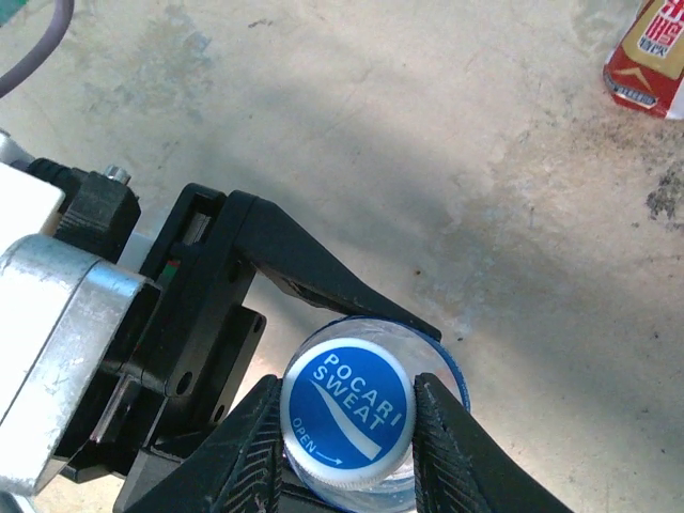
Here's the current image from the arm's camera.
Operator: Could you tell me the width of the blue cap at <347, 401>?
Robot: approximately 2.8 cm
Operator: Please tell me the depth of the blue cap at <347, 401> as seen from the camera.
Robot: approximately 8.8 cm
